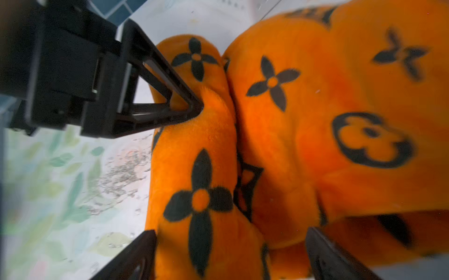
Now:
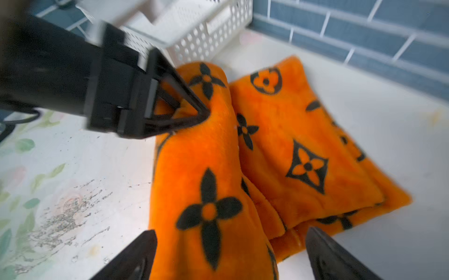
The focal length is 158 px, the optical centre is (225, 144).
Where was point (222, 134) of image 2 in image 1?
moved
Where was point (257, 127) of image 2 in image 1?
moved
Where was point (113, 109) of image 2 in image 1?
moved
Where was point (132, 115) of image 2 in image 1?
moved
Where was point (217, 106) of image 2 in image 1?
moved
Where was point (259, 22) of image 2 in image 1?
out of view
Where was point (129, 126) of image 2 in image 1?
moved
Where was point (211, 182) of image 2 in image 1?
moved
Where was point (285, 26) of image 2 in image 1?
out of view
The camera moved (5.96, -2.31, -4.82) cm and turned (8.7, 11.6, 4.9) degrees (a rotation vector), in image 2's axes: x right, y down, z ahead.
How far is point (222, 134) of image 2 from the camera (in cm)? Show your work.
In image 1: it moved, so can't triangulate
Estimated depth ≈ 15.4 cm
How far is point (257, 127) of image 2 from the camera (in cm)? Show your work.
In image 1: it moved, so can't triangulate
Estimated depth ≈ 23.1 cm
